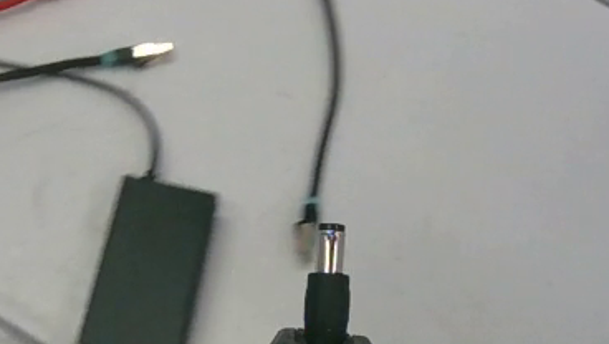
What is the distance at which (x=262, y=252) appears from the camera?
46.0 cm

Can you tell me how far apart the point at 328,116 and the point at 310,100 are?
1.8cm

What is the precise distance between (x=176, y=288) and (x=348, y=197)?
0.136m

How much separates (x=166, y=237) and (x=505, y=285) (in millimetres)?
224

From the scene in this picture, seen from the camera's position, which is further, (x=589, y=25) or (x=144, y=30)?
(x=589, y=25)

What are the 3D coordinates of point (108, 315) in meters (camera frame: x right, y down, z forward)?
(-0.108, 0.080, 0.396)

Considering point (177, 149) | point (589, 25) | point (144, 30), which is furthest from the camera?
point (589, 25)

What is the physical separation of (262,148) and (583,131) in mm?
237

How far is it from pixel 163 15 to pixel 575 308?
1.142 feet

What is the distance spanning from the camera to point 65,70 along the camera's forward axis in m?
0.492

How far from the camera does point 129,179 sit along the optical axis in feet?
1.412

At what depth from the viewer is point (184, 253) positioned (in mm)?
416

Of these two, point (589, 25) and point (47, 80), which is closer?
point (47, 80)

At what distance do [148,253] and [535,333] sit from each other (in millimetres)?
254

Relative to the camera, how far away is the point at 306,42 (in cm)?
52.7

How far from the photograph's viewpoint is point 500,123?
0.521 metres

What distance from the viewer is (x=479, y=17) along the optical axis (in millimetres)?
556

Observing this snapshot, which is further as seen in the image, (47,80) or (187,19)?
(187,19)

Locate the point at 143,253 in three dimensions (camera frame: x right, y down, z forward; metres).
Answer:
(-0.092, 0.047, 0.413)

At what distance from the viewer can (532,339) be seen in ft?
1.501

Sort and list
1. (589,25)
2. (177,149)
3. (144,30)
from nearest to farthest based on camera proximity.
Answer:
(177,149)
(144,30)
(589,25)

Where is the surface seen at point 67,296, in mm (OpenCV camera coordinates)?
(-143, 76, 433)

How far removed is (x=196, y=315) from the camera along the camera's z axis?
438 mm
